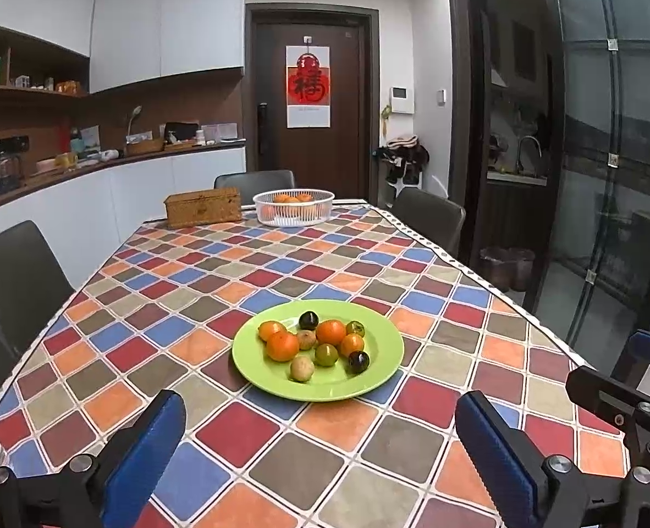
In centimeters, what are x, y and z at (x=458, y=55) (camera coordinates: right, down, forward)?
(80.7, -129.6, 167.1)

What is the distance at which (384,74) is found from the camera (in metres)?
2.23

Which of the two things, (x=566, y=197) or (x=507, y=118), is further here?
(x=507, y=118)

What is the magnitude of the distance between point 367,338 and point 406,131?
233.1 cm

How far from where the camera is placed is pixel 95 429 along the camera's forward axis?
11.03 inches

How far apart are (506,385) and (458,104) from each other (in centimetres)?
192.4

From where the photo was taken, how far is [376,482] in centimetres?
24.9

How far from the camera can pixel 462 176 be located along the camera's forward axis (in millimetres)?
1964

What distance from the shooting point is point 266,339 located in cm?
42.5

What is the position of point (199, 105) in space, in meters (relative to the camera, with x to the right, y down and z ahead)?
(-0.838, -1.098, 2.018)

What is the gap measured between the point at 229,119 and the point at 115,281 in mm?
1786

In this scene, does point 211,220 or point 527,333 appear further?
point 211,220

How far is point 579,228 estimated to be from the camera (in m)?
1.16

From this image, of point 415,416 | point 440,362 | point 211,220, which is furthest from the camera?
point 211,220

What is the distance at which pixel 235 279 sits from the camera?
646 mm

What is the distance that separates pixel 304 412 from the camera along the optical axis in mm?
331

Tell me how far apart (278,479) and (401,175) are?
223.4 centimetres

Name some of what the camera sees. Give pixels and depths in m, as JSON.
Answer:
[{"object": "wicker box", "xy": [202, 206], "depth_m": 1.038}, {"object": "checked cloth", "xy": [341, 480], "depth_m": 0.252}, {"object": "white basket", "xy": [294, 206], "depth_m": 0.985}]
